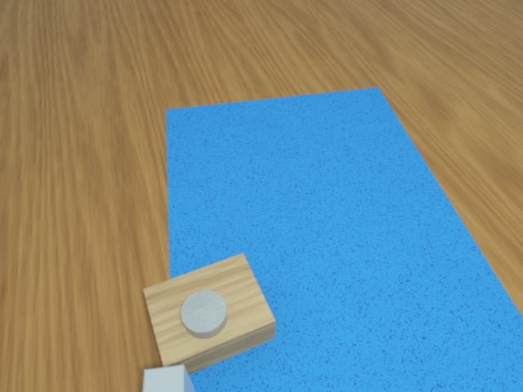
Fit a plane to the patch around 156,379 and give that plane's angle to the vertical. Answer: 90°.
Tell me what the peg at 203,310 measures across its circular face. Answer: 3 cm.
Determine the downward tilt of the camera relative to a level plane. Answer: 49°.
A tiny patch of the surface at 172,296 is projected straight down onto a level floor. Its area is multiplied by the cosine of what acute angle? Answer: 0°.
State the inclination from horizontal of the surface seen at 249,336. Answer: 90°.
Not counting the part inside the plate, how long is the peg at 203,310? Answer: 1 cm.
